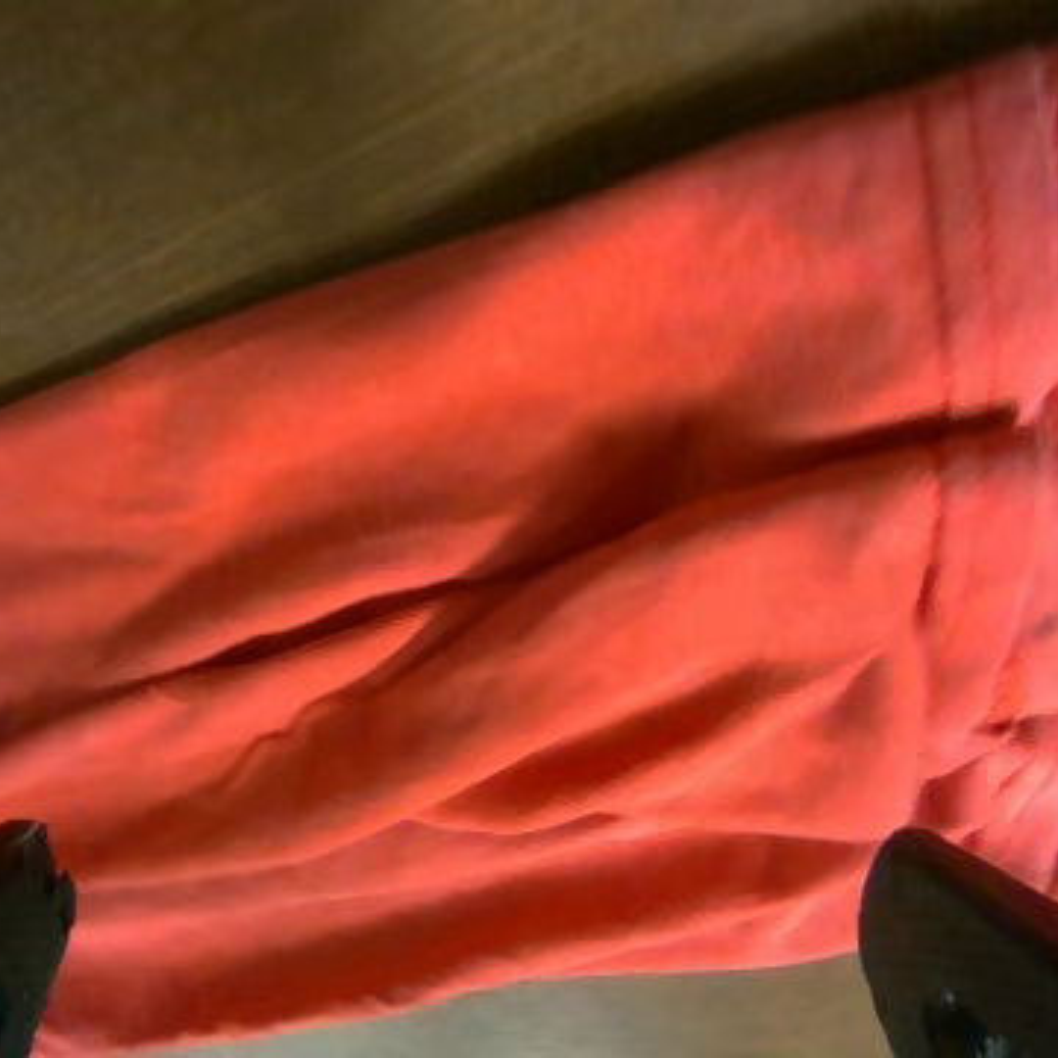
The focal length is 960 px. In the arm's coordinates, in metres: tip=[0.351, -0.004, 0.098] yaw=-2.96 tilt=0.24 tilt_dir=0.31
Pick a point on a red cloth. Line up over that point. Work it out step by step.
Red cloth: pixel (656, 548)
Where the gripper would land: (584, 496)
Error right in the image ≈ 0.014 m
Error up in the image ≈ 0.000 m
Image right, in the arm's axes = (cos(yaw), sin(yaw)) = (cos(-2.96), sin(-2.96)) = (-0.984, -0.181)
Image up, in the arm's axes = (-sin(yaw), cos(yaw)) = (0.181, -0.984)
Move = error right * image right + error up * image up = 0.014 * (-0.984, -0.181) + 0.000 * (0.181, -0.984) = (-0.014, -0.003) m
New position = tip + move = (0.351, -0.004) + (-0.014, -0.003) = (0.337, -0.007) m
Distance to move = sqrt((-0.014)^2 + (-0.003)^2) = 0.014 m
Lined up before moving (within 0.02 m)? 0.014 < 0.02, so yes
